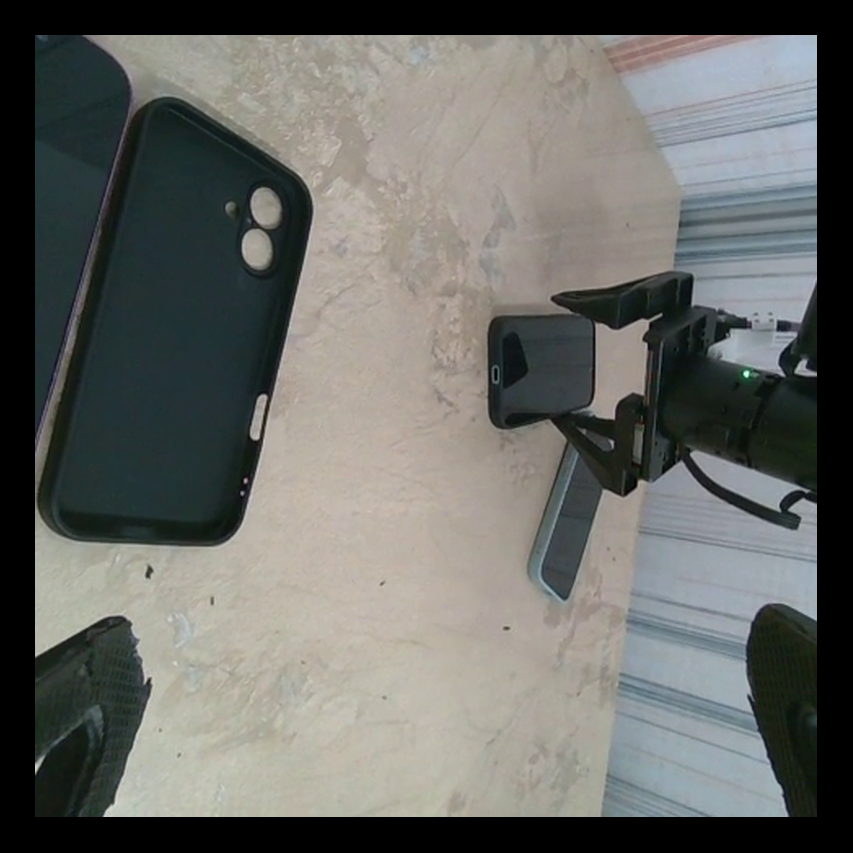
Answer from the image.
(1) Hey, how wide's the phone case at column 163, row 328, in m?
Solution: Approximately 0.075 m.
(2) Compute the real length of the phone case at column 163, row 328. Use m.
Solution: Around 0.151 m long.
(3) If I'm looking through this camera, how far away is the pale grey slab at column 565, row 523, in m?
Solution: Looks like 0.501 m.
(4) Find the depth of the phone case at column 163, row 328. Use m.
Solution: It's roughly 0.219 m from the lens.
